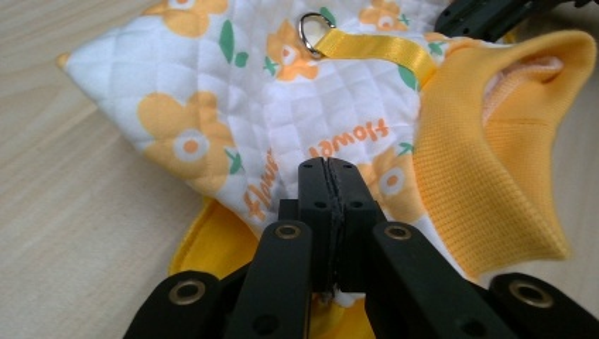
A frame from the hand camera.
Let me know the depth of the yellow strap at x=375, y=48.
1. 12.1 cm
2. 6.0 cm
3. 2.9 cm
1. 12.1 cm
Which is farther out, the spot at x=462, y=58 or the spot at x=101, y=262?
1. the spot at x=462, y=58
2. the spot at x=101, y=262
1. the spot at x=462, y=58
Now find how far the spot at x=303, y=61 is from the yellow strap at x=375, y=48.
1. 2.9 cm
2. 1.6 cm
1. 2.9 cm
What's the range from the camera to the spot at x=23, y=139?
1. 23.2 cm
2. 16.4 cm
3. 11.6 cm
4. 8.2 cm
3. 11.6 cm
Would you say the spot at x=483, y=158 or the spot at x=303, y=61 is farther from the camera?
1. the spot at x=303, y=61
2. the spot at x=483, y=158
1. the spot at x=303, y=61
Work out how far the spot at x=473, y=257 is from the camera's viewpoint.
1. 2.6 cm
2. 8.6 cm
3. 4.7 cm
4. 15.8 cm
2. 8.6 cm
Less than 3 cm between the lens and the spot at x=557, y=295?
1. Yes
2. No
2. No
